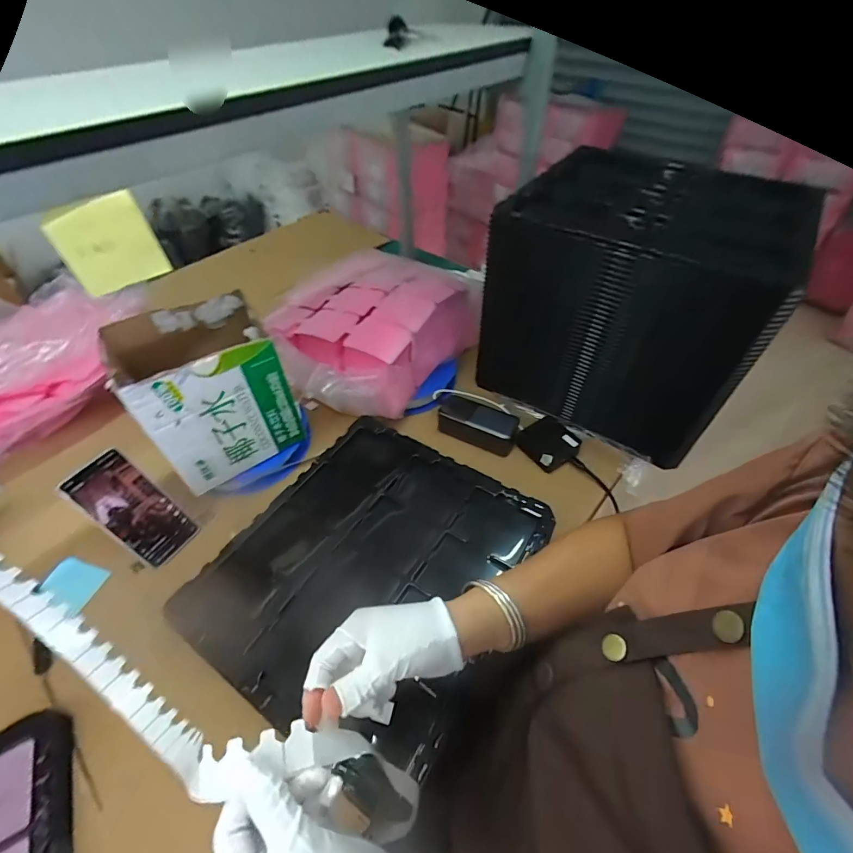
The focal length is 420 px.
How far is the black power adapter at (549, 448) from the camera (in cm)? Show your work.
Edges: (529, 425), (571, 462)
Real span parallel to the image plane ~ 9.2 cm
Span in the image = sqrt((571 - 529)**2 + (462 - 425)**2) = 56 px
Distance = focal length * real span / span in the image = 420 * 9.2 / 56 = 69.0 cm
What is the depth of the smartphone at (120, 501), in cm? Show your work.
Edges: (84, 466), (178, 552)
Real span parallel to the image plane ~ 17.1 cm
Span in the image = sqrt((178 - 84)**2 + (552 - 466)**2) = 127 px
Distance = focal length * real span / span in the image = 420 * 17.1 / 127 = 56.6 cm
